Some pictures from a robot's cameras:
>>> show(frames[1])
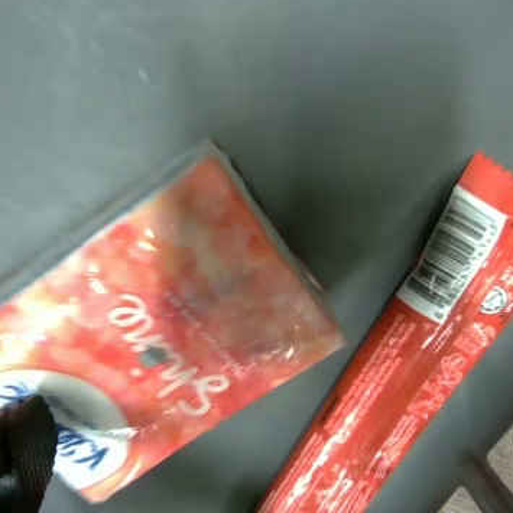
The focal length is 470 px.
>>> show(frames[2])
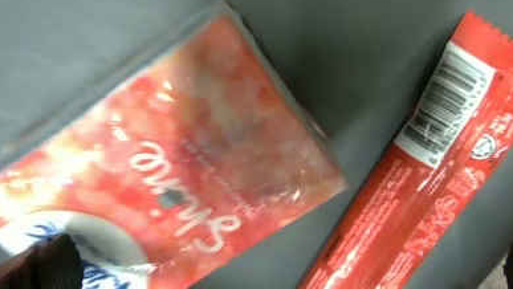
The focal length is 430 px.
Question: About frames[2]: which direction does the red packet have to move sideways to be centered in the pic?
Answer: Left.

